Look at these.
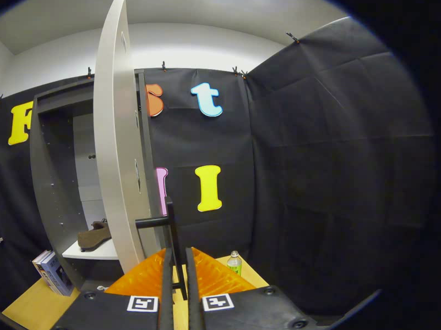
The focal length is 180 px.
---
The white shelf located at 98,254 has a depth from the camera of 38.7 cm.
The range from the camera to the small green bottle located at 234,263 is 60.2 cm.
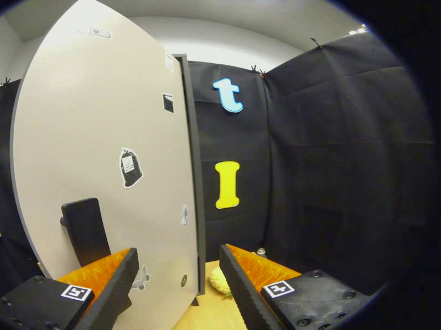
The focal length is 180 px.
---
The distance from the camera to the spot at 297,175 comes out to 100.0 cm.
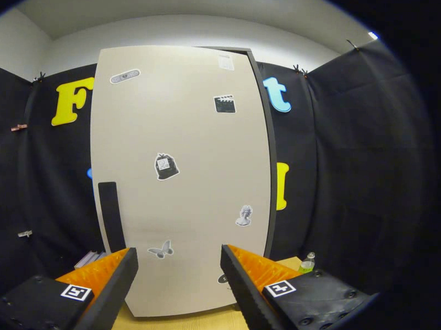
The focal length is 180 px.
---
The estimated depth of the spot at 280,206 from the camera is 101.9 cm.
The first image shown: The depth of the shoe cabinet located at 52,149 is 42.0 cm.
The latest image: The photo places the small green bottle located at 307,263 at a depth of 53.4 cm.
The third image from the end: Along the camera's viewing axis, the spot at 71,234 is 43.7 cm out.
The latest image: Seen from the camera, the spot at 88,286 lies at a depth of 5.9 cm.
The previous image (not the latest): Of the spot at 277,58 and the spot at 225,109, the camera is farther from the spot at 277,58.
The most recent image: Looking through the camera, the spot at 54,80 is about 55.2 cm away.
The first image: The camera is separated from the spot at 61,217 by 41.0 cm.
